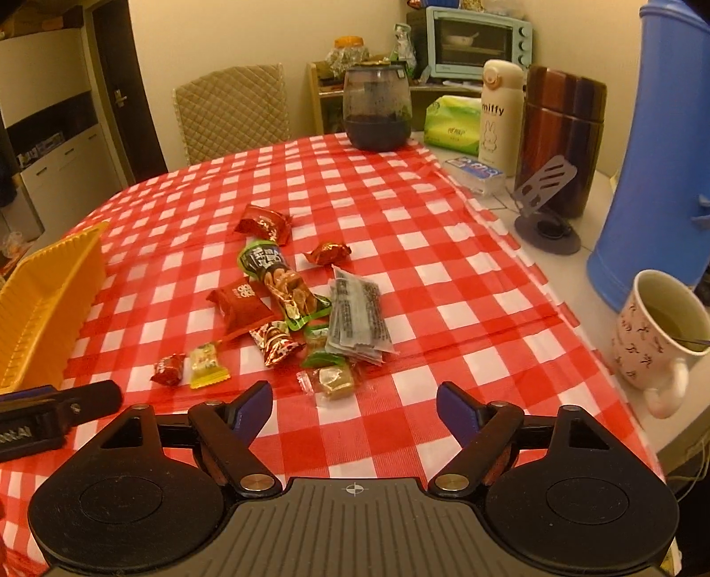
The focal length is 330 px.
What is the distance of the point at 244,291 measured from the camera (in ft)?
0.897

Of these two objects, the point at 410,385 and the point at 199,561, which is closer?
the point at 199,561

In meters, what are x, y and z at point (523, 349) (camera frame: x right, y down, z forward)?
(0.130, 0.032, 0.231)

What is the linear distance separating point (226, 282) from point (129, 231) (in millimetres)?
286

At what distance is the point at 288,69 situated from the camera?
1107 millimetres

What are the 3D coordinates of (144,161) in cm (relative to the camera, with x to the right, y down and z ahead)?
(-207.9, -143.9, 257.6)

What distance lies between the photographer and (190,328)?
277 millimetres

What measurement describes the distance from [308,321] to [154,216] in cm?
39.7

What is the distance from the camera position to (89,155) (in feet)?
6.383

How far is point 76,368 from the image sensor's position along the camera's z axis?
9.77 inches

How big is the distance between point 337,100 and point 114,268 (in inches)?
40.74

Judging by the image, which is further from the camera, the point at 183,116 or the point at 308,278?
the point at 183,116

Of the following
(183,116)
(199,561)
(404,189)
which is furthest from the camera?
(183,116)

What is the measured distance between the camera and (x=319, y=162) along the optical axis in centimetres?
52.5

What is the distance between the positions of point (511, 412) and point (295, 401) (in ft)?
0.534

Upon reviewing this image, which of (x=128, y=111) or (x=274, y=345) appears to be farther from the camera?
(x=128, y=111)

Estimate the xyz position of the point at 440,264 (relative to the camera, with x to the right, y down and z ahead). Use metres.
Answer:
(0.083, -0.041, 0.310)

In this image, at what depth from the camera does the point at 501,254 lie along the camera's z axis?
312 mm

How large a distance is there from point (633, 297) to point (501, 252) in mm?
157

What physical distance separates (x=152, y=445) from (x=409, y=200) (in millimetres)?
390

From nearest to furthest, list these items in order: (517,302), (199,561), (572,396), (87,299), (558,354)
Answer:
(199,561) < (572,396) < (558,354) < (517,302) < (87,299)

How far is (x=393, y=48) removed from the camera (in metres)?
1.065

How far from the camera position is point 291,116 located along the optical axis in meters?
1.253
